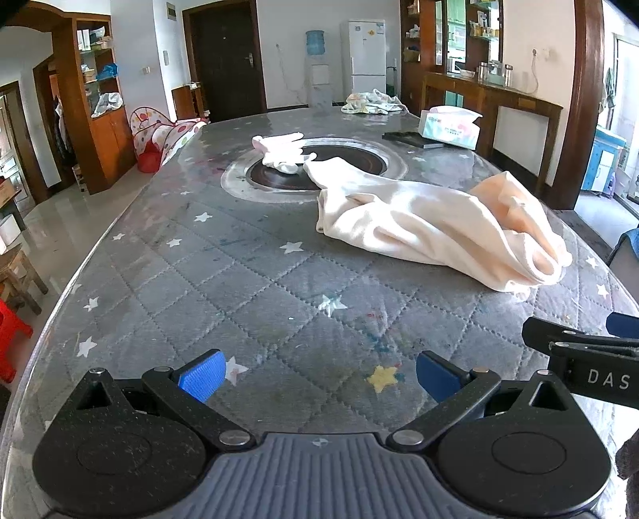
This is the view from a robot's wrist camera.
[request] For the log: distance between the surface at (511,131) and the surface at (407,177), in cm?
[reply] roughly 236.3 cm
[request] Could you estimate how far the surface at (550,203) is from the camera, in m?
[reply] roughly 1.668 m
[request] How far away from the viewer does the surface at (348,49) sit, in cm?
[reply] roughly 297.0 cm
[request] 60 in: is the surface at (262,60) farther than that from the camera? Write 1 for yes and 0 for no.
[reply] 1
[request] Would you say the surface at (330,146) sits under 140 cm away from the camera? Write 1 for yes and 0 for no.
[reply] 1
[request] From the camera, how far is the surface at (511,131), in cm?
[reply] roughly 188.7 cm
